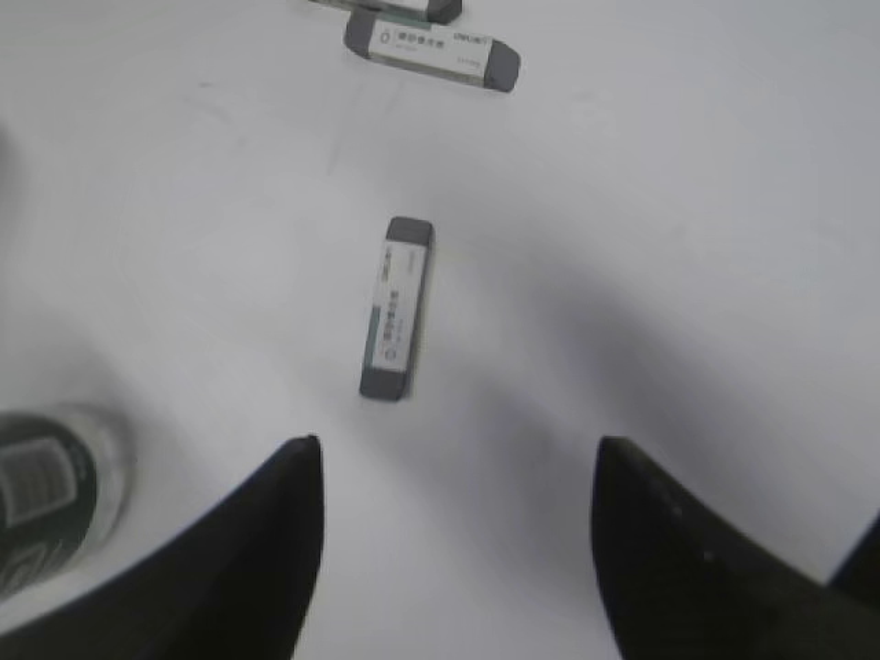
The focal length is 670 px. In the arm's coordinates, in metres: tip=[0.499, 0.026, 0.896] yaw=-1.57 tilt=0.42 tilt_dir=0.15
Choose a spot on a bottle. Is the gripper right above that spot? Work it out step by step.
Bottle: pixel (65, 466)
Spot straight below the gripper: (471, 425)
Gap right in the picture ~ -0.120 m
Gap up in the picture ~ -0.010 m
Picture right, in the arm's axes = (cos(yaw), sin(yaw)) = (cos(-1.57), sin(-1.57)) = (0.001, -1.000)
Picture up, in the arm's axes = (-sin(yaw), cos(yaw)) = (1.000, 0.001)
Move = gap right * picture right + gap up * picture up = -0.120 * (0.001, -1.000) + (-0.010) * (1.000, 0.001) = (-0.010, 0.120) m
New position = tip + move = (0.499, 0.026) + (-0.010, 0.120) = (0.489, 0.146) m
Distance to move = sqrt((-0.010)**2 + 0.120**2) = 0.120 m
Lined up (within 0.02 m)? 0.120 >= 0.02, so no
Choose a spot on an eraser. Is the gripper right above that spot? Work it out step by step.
Eraser: pixel (420, 47)
Spot straight below the gripper: (471, 425)
Gap right in the picture ~ -0.019 m
Gap up in the picture ~ 0.132 m
Picture right, in the arm's axes = (cos(yaw), sin(yaw)) = (cos(-1.57), sin(-1.57)) = (0.001, -1.000)
Picture up, in the arm's axes = (-sin(yaw), cos(yaw)) = (1.000, 0.001)
Move = gap right * picture right + gap up * picture up = -0.019 * (0.001, -1.000) + 0.132 * (1.000, 0.001) = (0.132, 0.019) m
New position = tip + move = (0.499, 0.026) + (0.132, 0.019) = (0.631, 0.045) m
Distance to move = sqrt(0.132**2 + 0.019**2) = 0.133 m
Lined up (within 0.02 m)? 0.133 >= 0.02, so no
